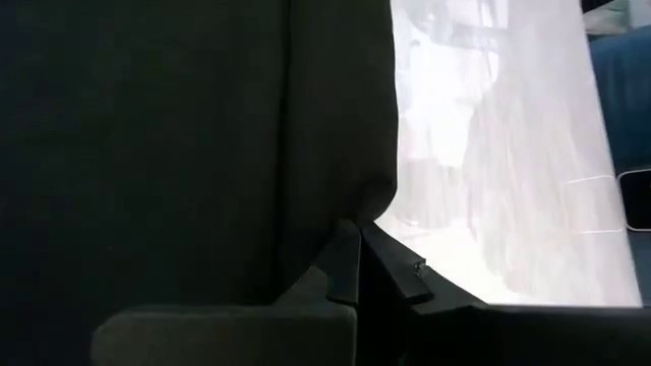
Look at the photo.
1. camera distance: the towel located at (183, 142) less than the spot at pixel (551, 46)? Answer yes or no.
yes
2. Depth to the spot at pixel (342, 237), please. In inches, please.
4
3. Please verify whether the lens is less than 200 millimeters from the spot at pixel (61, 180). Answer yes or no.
yes
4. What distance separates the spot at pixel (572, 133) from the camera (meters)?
0.22
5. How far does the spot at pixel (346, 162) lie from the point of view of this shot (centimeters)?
12
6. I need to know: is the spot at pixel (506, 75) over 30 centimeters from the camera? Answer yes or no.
no
